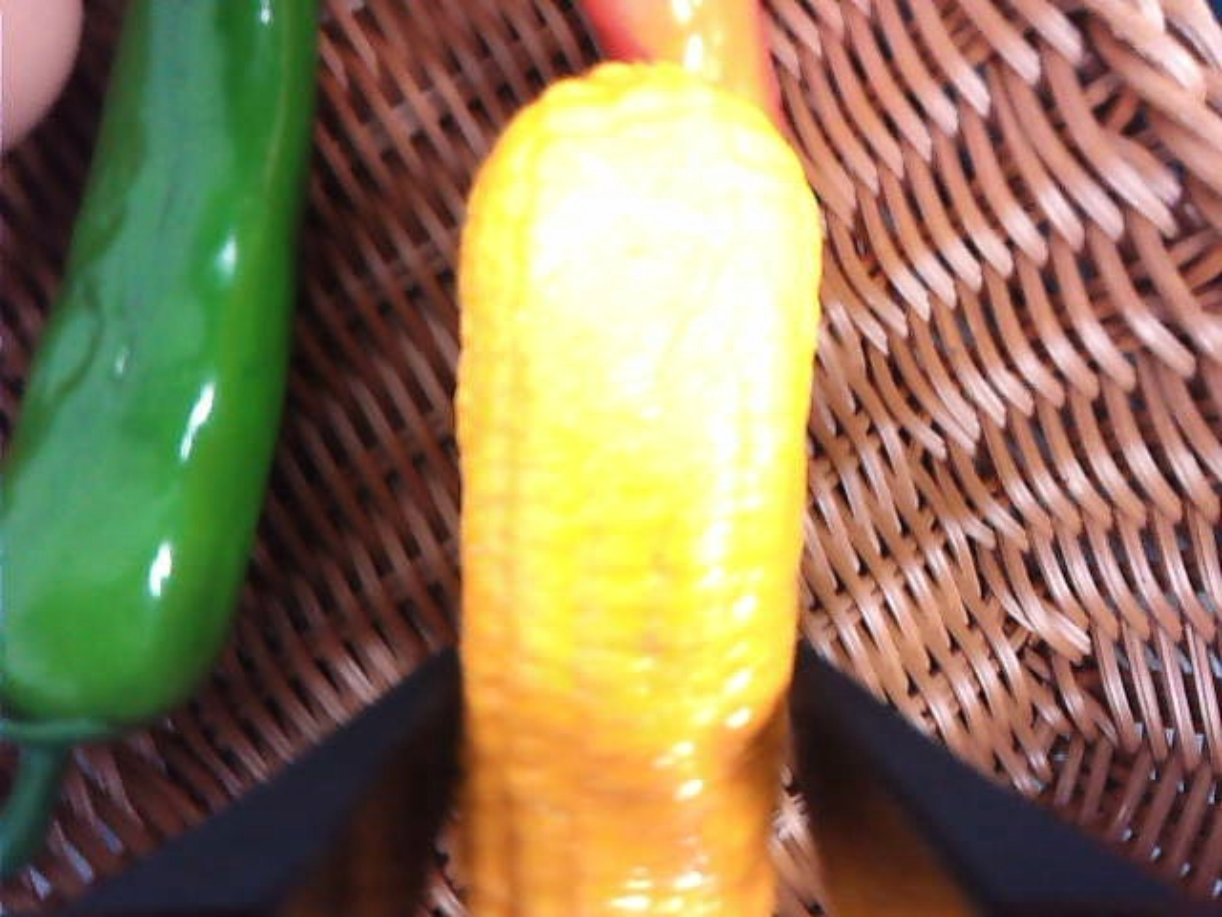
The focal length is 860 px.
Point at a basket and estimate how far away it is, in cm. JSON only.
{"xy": [993, 480], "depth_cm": 15.5}
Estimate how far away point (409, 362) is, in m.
0.153
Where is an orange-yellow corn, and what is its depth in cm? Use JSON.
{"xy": [631, 423], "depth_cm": 9.4}
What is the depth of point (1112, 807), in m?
0.162
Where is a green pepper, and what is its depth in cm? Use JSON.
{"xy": [155, 383], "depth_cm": 11.7}
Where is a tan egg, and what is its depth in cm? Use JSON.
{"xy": [29, 58], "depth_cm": 12.1}
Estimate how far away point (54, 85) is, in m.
0.125
